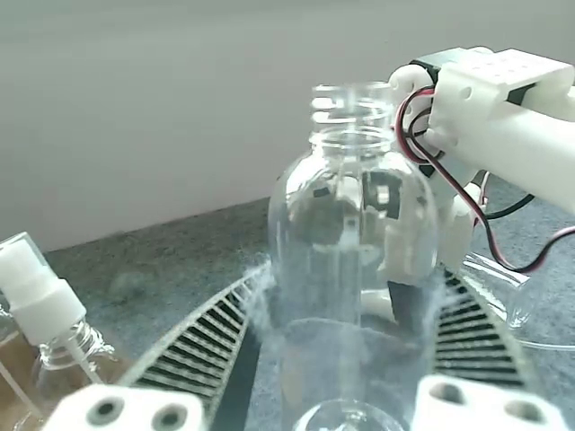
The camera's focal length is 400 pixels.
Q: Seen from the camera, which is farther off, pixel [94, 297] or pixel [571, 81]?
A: Out of pixel [94, 297] and pixel [571, 81], the one further from the camera is pixel [94, 297].
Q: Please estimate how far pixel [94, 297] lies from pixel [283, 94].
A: The direct distance between pixel [94, 297] and pixel [283, 94] works out to 278 millimetres.
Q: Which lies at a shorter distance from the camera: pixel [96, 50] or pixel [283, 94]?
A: Pixel [96, 50] and pixel [283, 94] differ in depth, and the closer of them is pixel [96, 50].
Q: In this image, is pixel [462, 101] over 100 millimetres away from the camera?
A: Yes.
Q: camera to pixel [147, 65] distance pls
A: The range from the camera to pixel [147, 65] is 392 millimetres.
